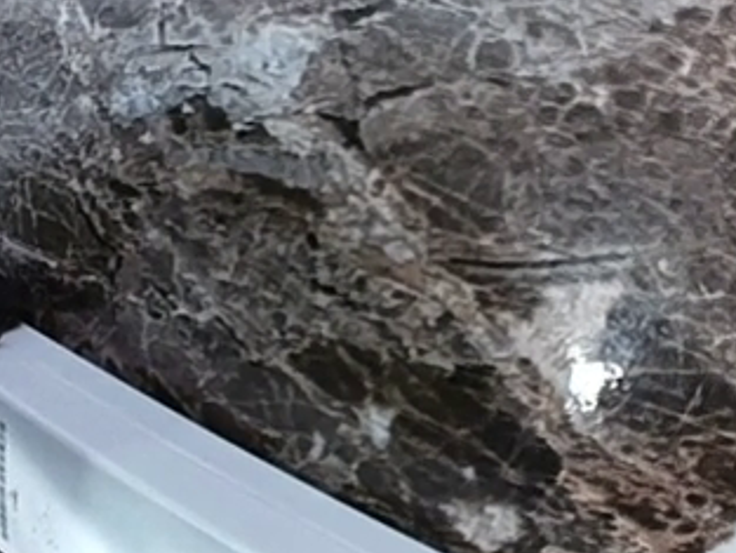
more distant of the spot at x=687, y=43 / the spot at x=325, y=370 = spot at x=325, y=370
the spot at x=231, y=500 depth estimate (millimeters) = 106
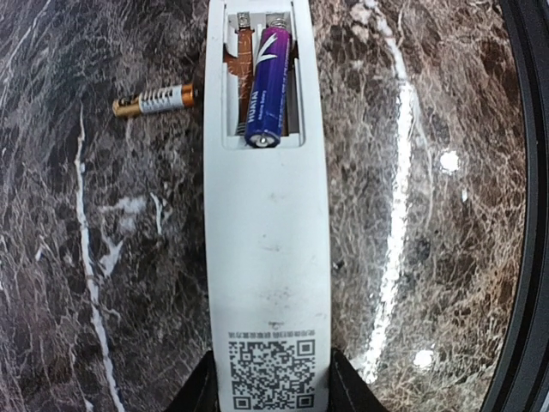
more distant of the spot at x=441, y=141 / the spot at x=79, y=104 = spot at x=79, y=104
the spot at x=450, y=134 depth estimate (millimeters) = 116
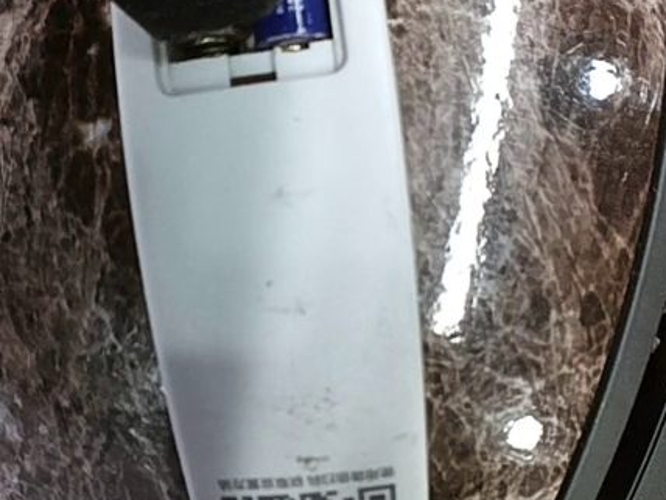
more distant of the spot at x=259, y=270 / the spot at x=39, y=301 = spot at x=39, y=301
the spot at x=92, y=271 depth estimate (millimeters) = 86
